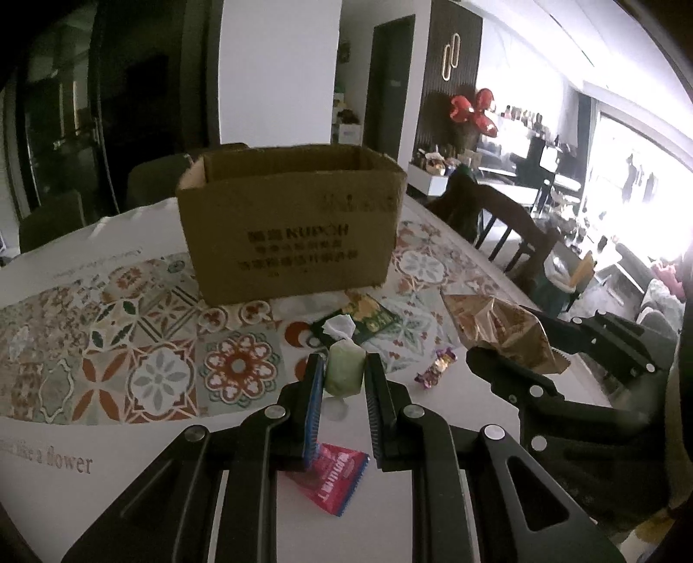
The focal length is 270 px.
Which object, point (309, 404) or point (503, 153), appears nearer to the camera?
point (309, 404)

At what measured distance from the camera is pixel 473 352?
0.433ft

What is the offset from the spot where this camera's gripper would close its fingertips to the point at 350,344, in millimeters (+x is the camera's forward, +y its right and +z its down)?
(1, 4, -10)

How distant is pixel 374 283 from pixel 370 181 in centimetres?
13.6

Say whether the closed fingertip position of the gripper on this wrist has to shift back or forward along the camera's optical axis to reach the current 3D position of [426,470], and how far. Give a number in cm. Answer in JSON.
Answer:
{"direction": "back", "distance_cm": 7.7}

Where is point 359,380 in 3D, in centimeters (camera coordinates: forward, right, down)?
(12.0, 0.8, 4.0)

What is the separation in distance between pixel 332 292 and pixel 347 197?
12.5cm

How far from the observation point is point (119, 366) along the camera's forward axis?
0.692 feet

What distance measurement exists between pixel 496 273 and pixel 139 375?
514 millimetres

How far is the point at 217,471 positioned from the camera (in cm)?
6.2

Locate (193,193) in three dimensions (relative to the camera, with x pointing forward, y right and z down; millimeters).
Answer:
(197, -133, -90)

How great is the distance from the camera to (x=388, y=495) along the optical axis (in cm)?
16.0

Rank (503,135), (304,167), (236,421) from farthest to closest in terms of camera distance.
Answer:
(503,135), (304,167), (236,421)

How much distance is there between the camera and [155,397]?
0.197m

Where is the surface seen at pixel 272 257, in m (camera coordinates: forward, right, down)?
(0.268, -0.073, -0.038)

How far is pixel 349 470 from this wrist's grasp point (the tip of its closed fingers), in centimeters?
10.4

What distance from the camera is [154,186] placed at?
1.741 feet

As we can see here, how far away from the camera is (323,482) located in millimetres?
153

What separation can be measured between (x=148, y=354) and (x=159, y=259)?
0.197 meters

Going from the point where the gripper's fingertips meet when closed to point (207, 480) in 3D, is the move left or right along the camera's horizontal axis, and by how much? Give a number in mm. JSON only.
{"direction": "left", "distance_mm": 38}

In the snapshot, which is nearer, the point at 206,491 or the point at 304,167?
the point at 206,491

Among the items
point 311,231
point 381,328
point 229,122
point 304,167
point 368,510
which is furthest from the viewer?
point 229,122

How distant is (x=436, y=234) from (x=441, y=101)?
2372 millimetres

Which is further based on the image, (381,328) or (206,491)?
(381,328)

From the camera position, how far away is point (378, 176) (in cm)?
23.6

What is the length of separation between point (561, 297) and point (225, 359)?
5.981ft

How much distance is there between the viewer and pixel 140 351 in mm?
231
